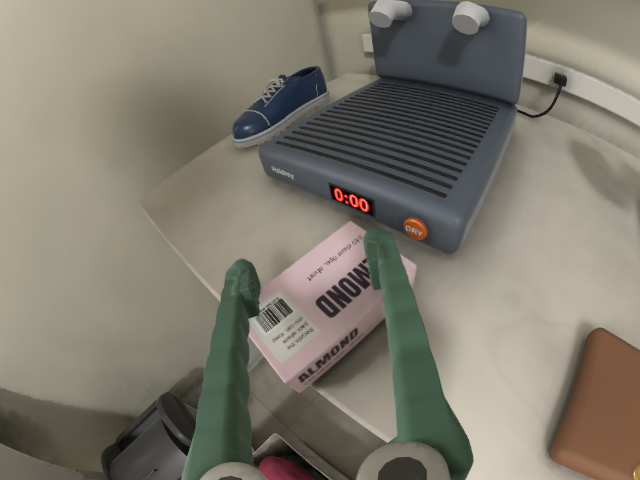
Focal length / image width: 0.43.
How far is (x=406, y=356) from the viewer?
71mm

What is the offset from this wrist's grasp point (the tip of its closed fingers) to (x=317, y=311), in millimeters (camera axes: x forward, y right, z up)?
(5, 4, -33)

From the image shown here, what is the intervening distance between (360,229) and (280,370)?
0.124 metres

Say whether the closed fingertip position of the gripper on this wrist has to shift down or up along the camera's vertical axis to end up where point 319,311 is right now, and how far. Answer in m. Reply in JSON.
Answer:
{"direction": "down", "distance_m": 0.033}

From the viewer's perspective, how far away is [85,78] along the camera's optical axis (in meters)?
0.300

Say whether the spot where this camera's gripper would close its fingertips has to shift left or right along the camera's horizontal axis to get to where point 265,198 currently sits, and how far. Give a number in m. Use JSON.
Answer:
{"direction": "left", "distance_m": 0.061}

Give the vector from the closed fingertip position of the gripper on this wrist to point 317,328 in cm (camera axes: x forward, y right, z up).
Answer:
(-0.3, 0.4, -4.3)

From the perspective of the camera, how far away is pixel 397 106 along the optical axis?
0.337m

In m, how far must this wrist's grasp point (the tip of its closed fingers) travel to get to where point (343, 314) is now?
0.040

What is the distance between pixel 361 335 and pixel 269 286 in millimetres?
76

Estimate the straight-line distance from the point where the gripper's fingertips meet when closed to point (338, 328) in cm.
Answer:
4.6

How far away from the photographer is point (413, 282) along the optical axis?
0.203 metres

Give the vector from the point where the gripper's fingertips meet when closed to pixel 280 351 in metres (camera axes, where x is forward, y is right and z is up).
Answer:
(-0.010, -0.019, -0.056)

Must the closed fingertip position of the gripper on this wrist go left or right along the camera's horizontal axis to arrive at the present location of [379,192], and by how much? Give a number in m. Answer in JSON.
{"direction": "right", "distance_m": 0.057}

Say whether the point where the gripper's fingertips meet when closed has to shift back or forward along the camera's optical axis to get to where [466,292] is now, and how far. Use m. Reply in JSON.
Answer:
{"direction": "forward", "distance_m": 0.028}

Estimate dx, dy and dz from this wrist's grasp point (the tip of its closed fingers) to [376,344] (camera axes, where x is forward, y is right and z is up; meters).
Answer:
(0.017, 0.047, -0.063)

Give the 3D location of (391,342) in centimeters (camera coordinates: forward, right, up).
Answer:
(7.9, 2.2, -3.2)

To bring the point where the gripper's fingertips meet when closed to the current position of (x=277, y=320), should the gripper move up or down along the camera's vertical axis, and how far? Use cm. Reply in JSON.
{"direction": "down", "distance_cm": 4.0}

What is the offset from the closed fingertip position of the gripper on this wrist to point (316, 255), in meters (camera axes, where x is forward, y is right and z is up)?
(0.037, 0.003, 0.002)

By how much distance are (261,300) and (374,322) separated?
0.272 ft
